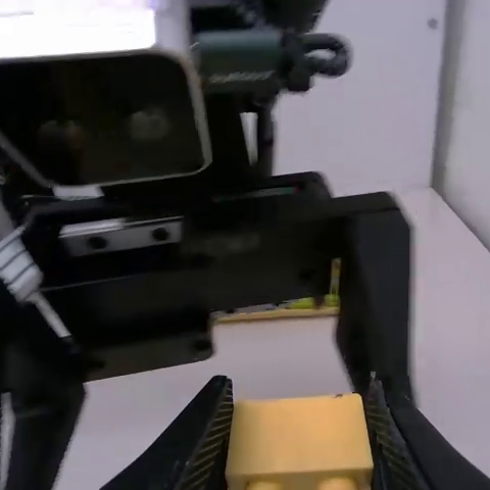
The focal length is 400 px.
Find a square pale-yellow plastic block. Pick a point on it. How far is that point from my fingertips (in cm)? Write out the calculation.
Where the fingertips would meet: at (299, 396), depth ≈ 9.5 cm
Square pale-yellow plastic block: at (296, 443), depth ≈ 8.6 cm
Ahead = object depth - fingertip depth = 8.6 - 9.5 = -0.9 cm
Right of the fingertips ≈ -0.1 cm
Down from the fingertips ≈ 0.7 cm
Total distance = √(ahead² + right² + down²) = √((-0.9)² + (-0.1)² + 0.7²) = 1.1 cm
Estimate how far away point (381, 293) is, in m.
0.115
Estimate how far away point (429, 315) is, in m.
0.488
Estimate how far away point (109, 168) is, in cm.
9.2
